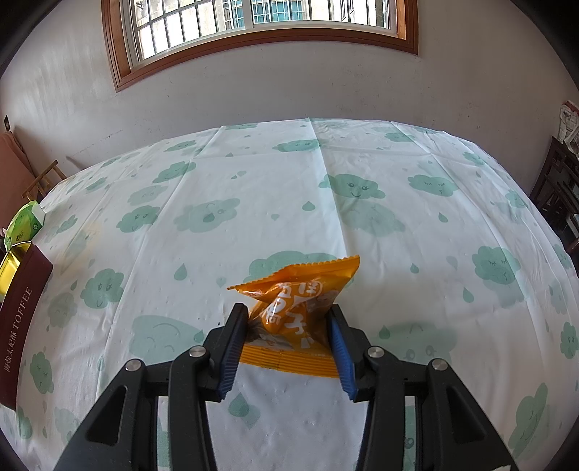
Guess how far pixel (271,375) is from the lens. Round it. 11 cm
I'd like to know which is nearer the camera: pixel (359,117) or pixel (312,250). pixel (312,250)
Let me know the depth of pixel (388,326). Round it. 12 cm
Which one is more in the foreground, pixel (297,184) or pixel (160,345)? pixel (160,345)
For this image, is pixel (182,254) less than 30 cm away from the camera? yes
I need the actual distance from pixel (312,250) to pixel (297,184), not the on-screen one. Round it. 9 cm
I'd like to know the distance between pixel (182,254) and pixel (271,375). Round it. 12 cm
